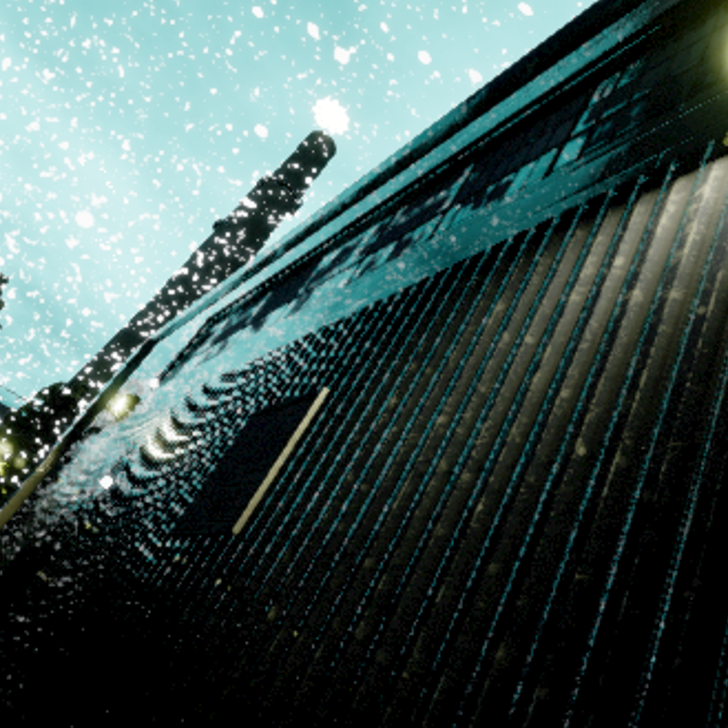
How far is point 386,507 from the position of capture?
2779mm

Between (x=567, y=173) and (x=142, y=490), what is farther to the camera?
(x=142, y=490)

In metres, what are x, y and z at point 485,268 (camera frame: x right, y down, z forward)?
(0.65, -0.51, 3.69)

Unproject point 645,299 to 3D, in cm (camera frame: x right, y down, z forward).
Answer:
(97, -22, 239)

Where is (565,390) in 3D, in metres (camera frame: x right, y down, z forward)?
(0.69, 0.09, 2.39)

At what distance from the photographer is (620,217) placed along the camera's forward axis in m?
2.93

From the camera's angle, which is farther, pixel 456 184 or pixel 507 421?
pixel 456 184

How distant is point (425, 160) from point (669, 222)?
14.5 feet

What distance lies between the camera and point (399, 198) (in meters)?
6.77

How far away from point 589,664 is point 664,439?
628 millimetres

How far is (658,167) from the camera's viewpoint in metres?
2.98

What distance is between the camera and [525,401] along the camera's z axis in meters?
2.53

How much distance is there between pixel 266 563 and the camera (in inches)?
129

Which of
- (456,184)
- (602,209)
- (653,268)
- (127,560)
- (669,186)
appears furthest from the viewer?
(456,184)

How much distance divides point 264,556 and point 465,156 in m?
4.00

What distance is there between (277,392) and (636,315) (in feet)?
10.2

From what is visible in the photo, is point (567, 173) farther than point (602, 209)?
Yes

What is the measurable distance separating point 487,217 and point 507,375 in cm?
174

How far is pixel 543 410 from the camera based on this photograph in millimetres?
2412

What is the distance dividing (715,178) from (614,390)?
1013 millimetres

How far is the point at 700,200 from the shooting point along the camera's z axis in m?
2.55

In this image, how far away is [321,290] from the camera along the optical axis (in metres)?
6.97

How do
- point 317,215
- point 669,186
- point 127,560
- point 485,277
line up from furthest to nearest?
point 317,215
point 127,560
point 485,277
point 669,186
